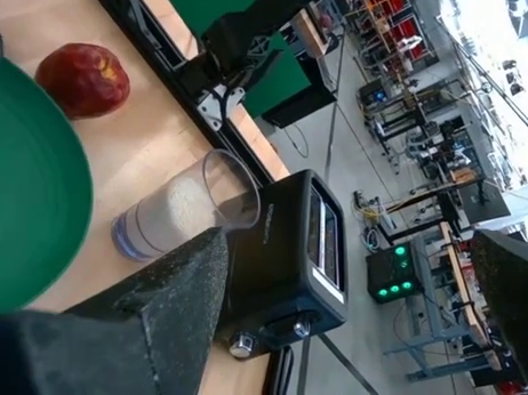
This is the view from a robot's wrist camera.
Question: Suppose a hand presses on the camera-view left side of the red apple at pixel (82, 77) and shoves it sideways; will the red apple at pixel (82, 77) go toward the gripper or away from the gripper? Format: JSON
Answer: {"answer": "toward the gripper"}

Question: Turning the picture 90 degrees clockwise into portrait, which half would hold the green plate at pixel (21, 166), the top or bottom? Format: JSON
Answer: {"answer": "top"}

